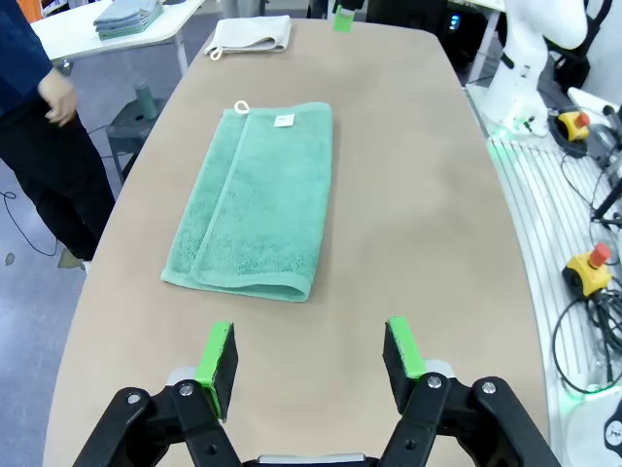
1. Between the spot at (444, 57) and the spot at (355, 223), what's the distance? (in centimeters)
56.8 cm
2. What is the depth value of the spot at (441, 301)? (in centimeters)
40.4 cm
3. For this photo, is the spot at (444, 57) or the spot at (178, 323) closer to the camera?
the spot at (178, 323)
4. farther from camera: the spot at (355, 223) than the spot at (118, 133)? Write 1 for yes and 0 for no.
0
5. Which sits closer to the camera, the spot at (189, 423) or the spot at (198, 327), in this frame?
the spot at (189, 423)
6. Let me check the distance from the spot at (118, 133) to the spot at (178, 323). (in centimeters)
121.5 cm
